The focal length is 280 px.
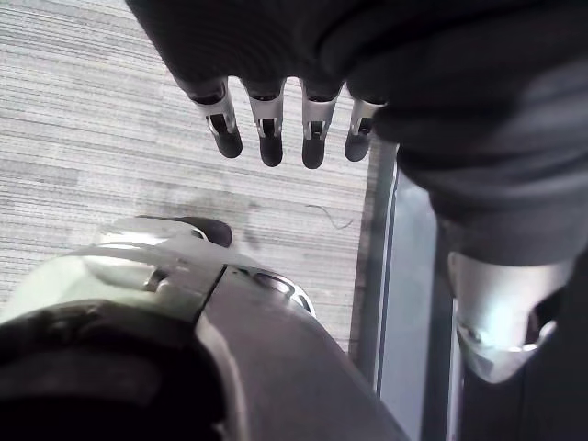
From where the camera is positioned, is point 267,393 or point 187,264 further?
point 187,264

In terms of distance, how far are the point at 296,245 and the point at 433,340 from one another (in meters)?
0.322

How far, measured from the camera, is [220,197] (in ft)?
1.903

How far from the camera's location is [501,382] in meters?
0.561

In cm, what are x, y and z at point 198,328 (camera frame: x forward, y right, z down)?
(10.7, -4.0, 3.8)

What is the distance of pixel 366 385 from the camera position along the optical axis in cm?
13.1

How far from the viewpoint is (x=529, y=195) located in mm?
61

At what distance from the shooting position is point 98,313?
0.340 feet

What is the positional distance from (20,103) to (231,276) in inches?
25.47

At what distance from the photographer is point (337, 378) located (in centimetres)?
11.4

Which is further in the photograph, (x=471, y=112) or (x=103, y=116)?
(x=103, y=116)

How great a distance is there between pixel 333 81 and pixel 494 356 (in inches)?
4.24

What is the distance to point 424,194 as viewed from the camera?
530 millimetres

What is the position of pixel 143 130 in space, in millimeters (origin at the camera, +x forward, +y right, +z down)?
(552, -313, -193)

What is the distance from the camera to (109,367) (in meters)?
0.087

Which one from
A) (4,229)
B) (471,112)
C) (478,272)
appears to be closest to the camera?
(471,112)

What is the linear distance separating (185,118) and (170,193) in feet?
0.510

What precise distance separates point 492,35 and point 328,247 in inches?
23.13

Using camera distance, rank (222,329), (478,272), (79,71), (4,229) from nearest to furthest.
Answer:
(478,272) < (222,329) < (4,229) < (79,71)

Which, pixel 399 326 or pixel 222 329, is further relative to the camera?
pixel 399 326

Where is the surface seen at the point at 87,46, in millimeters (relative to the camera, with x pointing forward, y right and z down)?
(535, -414, -352)

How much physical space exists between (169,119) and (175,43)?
1.863ft

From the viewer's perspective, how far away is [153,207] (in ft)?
1.806
